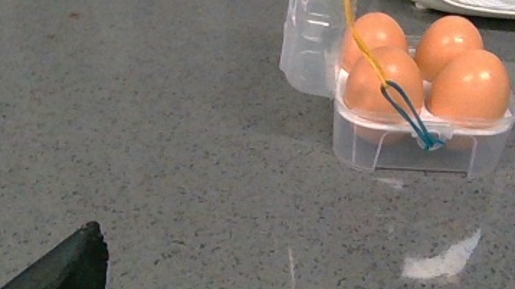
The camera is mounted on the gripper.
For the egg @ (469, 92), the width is 0.04 m.
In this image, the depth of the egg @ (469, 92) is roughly 0.30 m.
